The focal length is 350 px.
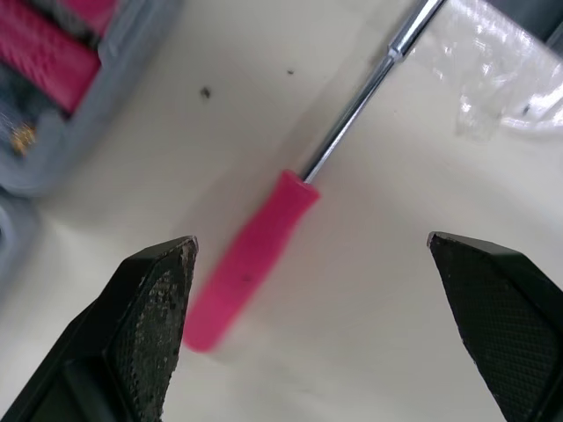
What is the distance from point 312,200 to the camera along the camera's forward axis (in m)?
0.131

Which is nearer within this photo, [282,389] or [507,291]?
[507,291]

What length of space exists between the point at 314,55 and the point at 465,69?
5.4 cm

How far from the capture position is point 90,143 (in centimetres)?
12.6

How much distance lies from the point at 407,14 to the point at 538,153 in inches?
2.77

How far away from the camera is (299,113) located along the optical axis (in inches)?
5.02

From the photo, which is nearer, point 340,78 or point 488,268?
point 488,268

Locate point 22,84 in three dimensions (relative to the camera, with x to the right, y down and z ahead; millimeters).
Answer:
(-94, -44, 121)

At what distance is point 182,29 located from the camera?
0.392ft

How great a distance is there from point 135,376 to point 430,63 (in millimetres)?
128

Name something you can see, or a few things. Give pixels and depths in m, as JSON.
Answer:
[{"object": "screwdriver", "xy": [256, 256], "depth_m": 0.134}]

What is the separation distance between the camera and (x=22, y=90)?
122 millimetres

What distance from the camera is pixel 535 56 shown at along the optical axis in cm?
12.1

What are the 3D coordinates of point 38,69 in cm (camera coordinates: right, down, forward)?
(-8.2, -4.6, 11.2)

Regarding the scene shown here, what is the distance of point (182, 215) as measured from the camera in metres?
0.136

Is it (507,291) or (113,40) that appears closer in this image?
(507,291)

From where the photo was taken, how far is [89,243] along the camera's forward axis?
0.138 meters

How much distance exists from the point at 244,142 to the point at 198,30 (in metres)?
0.042
